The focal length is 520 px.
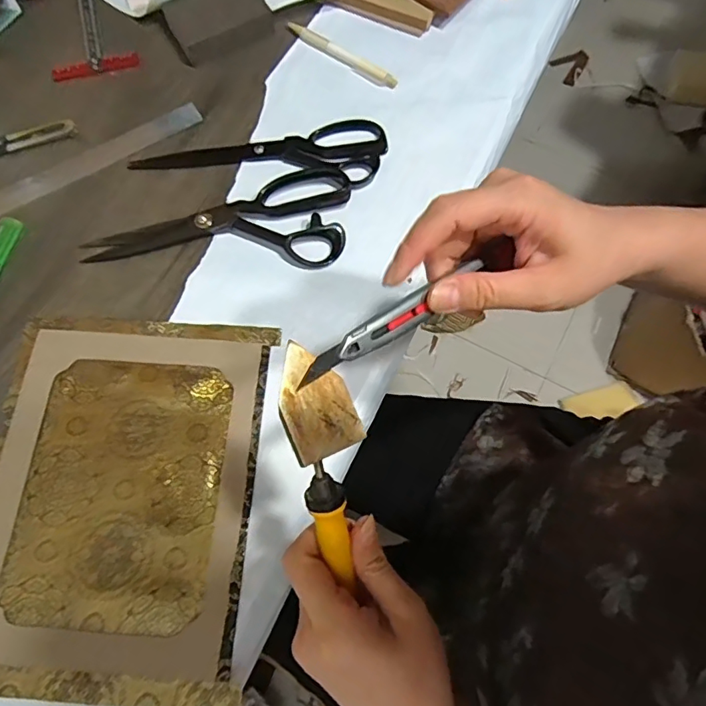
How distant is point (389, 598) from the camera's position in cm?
28.2

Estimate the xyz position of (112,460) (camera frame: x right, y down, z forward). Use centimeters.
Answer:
(-19.1, 8.5, 41.0)

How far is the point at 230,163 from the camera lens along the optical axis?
1.657 feet

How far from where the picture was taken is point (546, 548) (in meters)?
0.304

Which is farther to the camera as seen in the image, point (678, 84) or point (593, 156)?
point (593, 156)

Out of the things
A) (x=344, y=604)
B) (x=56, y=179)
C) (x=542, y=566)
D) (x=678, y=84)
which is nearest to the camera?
(x=344, y=604)

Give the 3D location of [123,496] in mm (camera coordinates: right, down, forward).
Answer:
(-178, 112, 401)

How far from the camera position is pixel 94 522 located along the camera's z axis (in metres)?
0.396

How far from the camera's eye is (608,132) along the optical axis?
55.29 inches

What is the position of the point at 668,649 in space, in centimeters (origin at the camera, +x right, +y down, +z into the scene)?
(13.0, 12.2, 21.3)

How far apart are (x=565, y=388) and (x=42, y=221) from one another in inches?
41.16

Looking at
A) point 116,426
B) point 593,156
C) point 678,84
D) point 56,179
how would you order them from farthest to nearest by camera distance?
point 593,156, point 678,84, point 56,179, point 116,426

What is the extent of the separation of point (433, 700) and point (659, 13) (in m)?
1.986

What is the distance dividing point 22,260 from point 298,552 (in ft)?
1.263

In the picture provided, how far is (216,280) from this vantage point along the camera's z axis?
0.460 metres

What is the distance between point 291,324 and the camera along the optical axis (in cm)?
44.7

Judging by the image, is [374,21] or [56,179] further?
[374,21]

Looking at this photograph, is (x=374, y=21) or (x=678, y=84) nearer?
(x=374, y=21)

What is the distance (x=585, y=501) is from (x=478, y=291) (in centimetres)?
13.3

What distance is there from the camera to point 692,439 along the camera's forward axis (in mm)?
250

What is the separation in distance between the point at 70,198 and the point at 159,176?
8.4 centimetres

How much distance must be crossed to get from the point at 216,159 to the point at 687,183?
55.32 inches

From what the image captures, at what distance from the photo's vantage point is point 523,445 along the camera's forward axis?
0.547 metres
